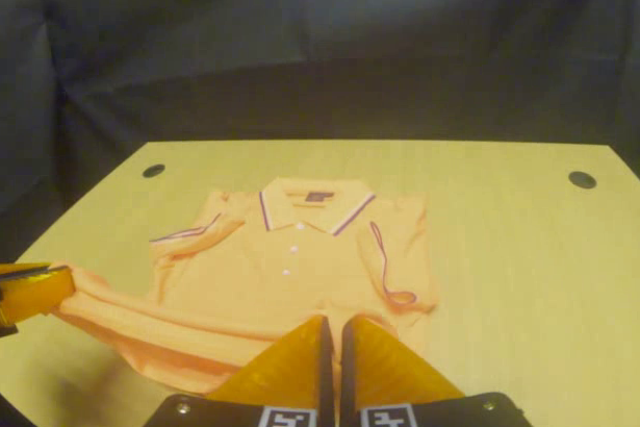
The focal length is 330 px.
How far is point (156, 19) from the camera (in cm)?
62.5
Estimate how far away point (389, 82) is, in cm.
61.0
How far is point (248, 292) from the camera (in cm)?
35.5
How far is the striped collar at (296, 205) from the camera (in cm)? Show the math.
Actual span ≈ 15.3 cm
Edges: (260, 204), (362, 208)
Span in pixels = sqrt((362 - 260)^2 + (208 - 204)^2) = 102 px
Distance from the camera = focal length * actual span / span in pixels = 330 * 15.3 / 102 = 49.5 cm
